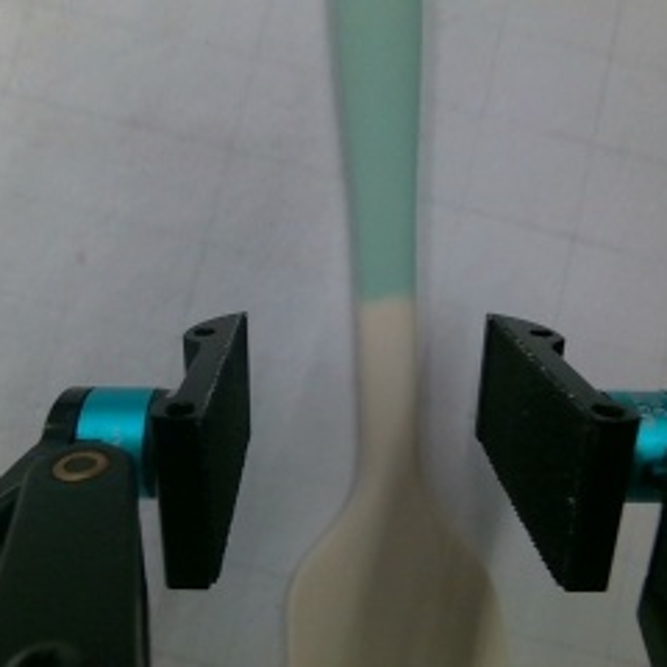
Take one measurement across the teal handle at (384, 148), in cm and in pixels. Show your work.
Physical span ≈ 1.6 cm
Edge pixels: (343, 148), (418, 148)
Span in pixels = 418 − 343 = 75 px
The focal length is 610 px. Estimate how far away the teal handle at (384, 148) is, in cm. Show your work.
Depth = focal length × physical span ÷ span in pixels = 610 × 1.6 ÷ 75 = 13.0 cm
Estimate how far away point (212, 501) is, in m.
0.076
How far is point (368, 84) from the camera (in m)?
0.125
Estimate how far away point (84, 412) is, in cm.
7.8
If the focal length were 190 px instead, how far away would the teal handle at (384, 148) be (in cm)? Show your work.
Depth = focal length × physical span ÷ span in pixels = 190 × 1.6 ÷ 75 = 4.1 cm
